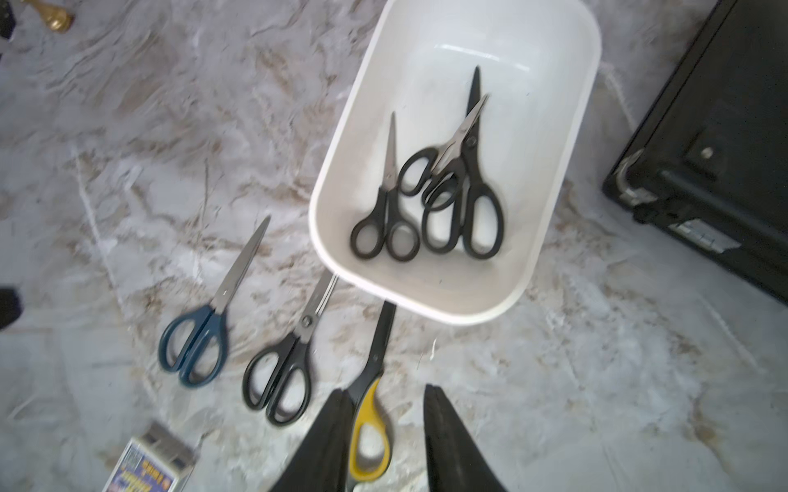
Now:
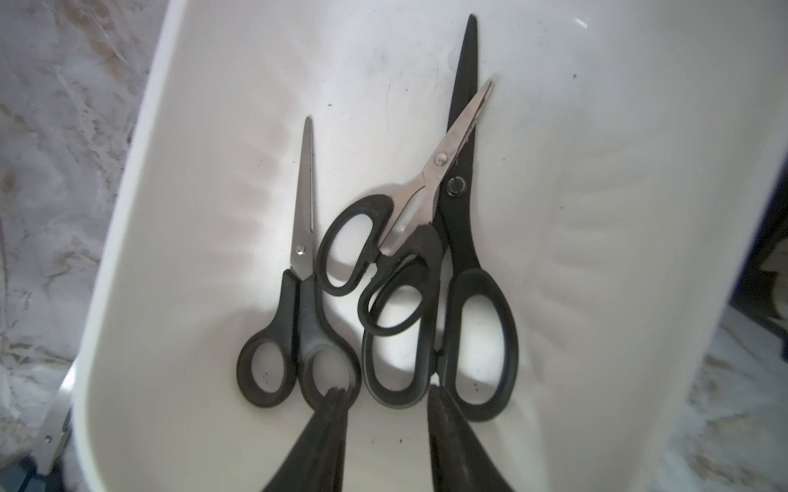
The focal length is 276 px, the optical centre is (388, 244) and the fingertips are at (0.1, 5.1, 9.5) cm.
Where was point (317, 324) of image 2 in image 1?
[396, 214]
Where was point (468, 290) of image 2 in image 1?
[477, 194]
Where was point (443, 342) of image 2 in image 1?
[464, 221]
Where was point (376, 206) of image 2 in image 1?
[429, 153]
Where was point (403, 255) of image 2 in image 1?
[444, 174]
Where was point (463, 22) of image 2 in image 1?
[473, 69]
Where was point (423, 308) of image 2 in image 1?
[454, 203]
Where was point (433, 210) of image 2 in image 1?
[459, 153]
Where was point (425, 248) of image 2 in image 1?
[456, 170]
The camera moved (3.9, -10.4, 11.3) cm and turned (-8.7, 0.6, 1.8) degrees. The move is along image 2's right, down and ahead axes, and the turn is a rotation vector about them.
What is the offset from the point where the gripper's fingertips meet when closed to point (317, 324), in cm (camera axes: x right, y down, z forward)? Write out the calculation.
Same point in image 1: (396, 214)
Lens distortion: small
With the camera's turn undone = (396, 214) rotated by (8.7, -0.6, -1.8) degrees = (392, 170)
Parallax in y = 170 - 324 = -154 px
Pixels from centre = 170 - 244 = -74 px
Depth = (focal length * move down - pixels from centre * move ahead) / parallax = (276 * (-10.4) - (-74) * 11.3) / (-154) = (-2870.4 - (-836.2)) / (-154) = -2034.2 / (-154) = 13.2 cm
Right of the camera ≈ -3.4 cm
Down from the camera ≈ 3.6 cm
From the fingertips = (right, down, depth) - fingertips = (-3.4, 3.6, 13.2) - (0.1, 5.1, 9.5) = (-3.5, -1.5, 3.7) cm
Would the fingertips close on that exact spot? no
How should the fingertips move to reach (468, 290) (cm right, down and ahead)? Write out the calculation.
Same point in image 1: (477, 194)
Lens distortion: small
With the camera's turn undone = (477, 194) rotated by (8.7, -0.6, -1.8) degrees = (475, 147)
Parallax in y = 147 - 290 = -143 px
Pixels from centre = 147 - 244 = -97 px
Depth = (focal length * move down - pixels from centre * move ahead) / parallax = (276 * (-10.4) - (-97) * 11.3) / (-143) = (-2870.4 - (-1096.1)) / (-143) = -1774.3 / (-143) = 12.4 cm
Right of the camera ≈ 3.6 cm
Down from the camera ≈ 1.9 cm
From the fingertips = (right, down, depth) - fingertips = (3.6, 1.9, 12.4) - (0.1, 5.1, 9.5) = (3.5, -3.2, 2.9) cm
Would the fingertips close on that exact spot? no
